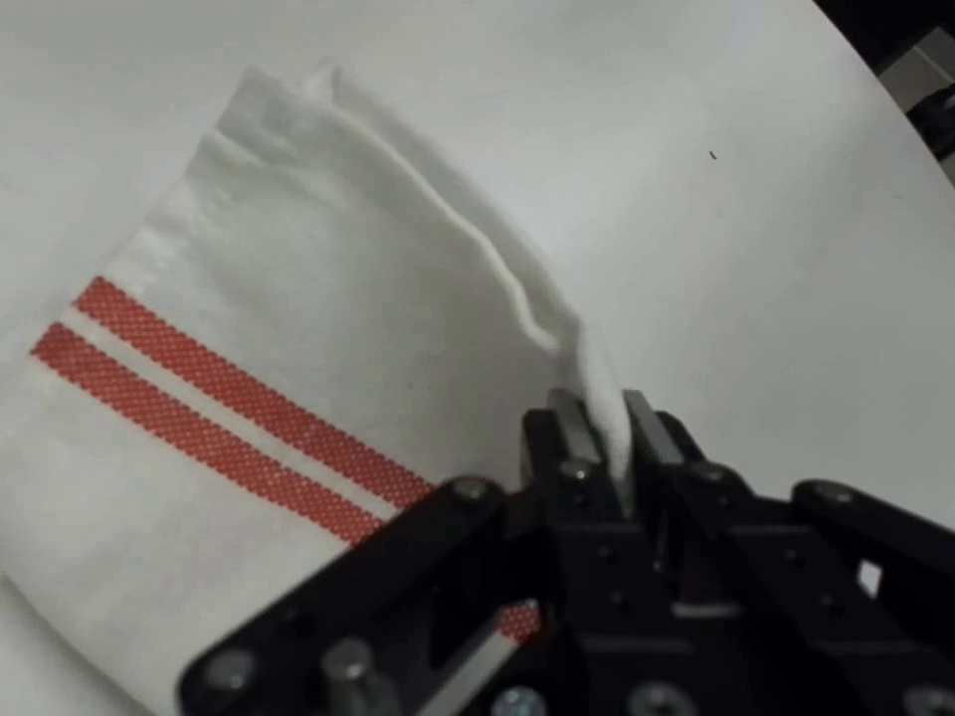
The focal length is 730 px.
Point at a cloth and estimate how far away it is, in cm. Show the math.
Pixel: (304, 354)
Edges: (84, 654), (492, 211)
Size in the image = √((492 - 84)² + (654 - 211)²) = 602 px
True size ≈ 14.6 cm
Distance = focal length · true size / size in the image = 730 · 14.6 / 602 = 17.7 cm
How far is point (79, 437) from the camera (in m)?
0.19
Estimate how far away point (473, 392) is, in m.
0.19
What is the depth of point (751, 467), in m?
0.28
